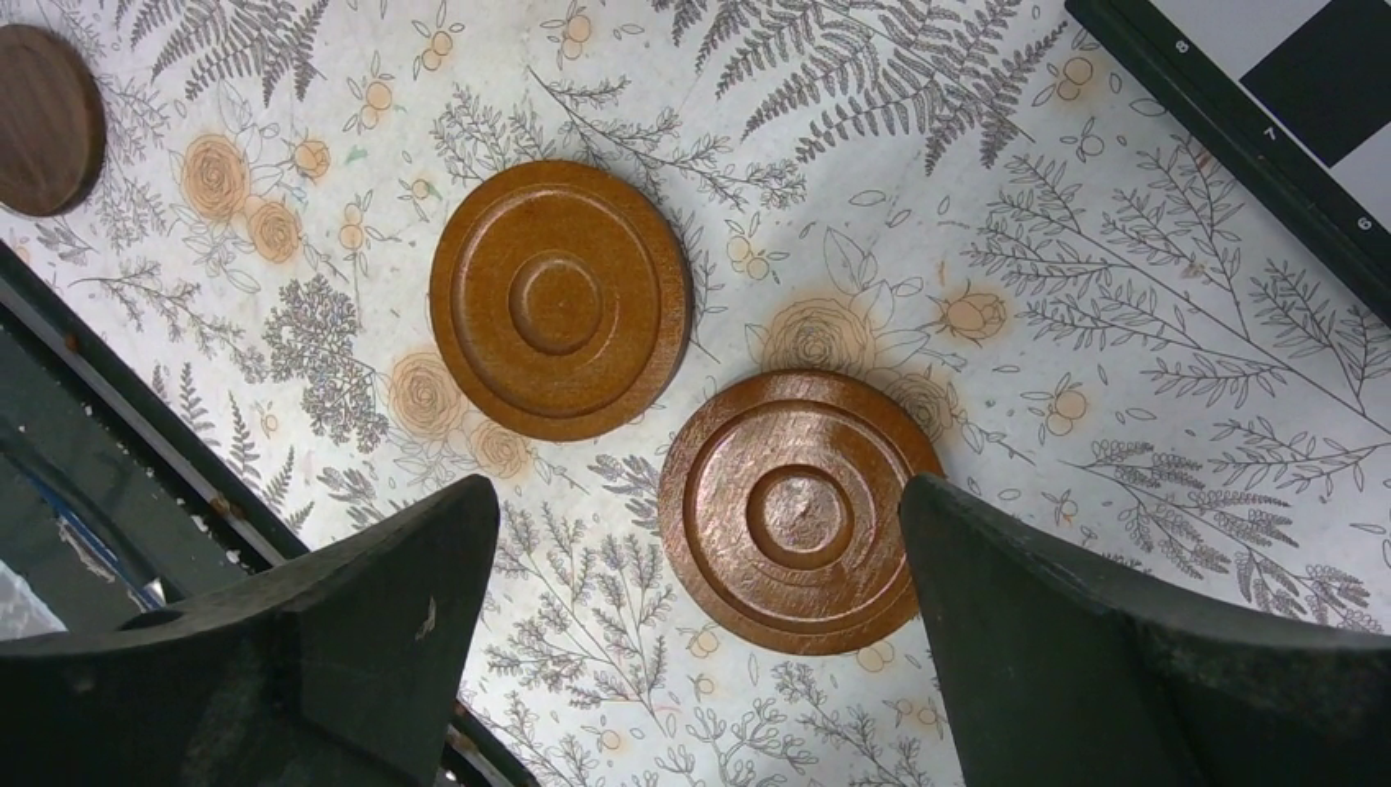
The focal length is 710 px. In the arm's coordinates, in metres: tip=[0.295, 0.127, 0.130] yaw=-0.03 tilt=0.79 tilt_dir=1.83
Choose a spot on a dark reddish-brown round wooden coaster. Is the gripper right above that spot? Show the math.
Dark reddish-brown round wooden coaster: pixel (799, 451)
Spot straight below the gripper: (790, 411)
Offset right in the image ≈ 0.003 m
Offset up in the image ≈ -0.015 m
Image right, in the arm's axes = (cos(yaw), sin(yaw)) = (cos(-0.03), sin(-0.03)) = (1.000, -0.030)
Image up, in the arm's axes = (-sin(yaw), cos(yaw)) = (0.030, 1.000)
Move = offset right × image right + offset up × image up = 0.003 × (1.000, -0.030) + (-0.015) × (0.030, 1.000) = (0.003, -0.015) m
Goal = tip + move = (0.295, 0.127) + (0.003, -0.015) = (0.298, 0.112) m
Distance to move = √(0.003² + (-0.015)²) = 0.015 m
Lined up (within 0.02 m)? 0.015 < 0.02, so yes
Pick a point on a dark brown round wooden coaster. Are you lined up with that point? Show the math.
Dark brown round wooden coaster: pixel (558, 277)
Spot straight below the gripper: (790, 411)
Offset right in the image ≈ -0.094 m
Offset up in the image ≈ 0.050 m
Image right, in the arm's axes = (cos(yaw), sin(yaw)) = (cos(-0.03), sin(-0.03)) = (1.000, -0.030)
Image up, in the arm's axes = (-sin(yaw), cos(yaw)) = (0.030, 1.000)
Move = offset right × image right + offset up × image up = -0.094 × (1.000, -0.030) + 0.050 × (0.030, 1.000) = (-0.092, 0.053) m
Goal = tip + move = (0.295, 0.127) + (-0.092, 0.053) = (0.203, 0.180) m
Distance to move = √((-0.092)² + 0.053²) = 0.106 m
Lined up (within 0.02 m)? 0.106 ≥ 0.02, so no
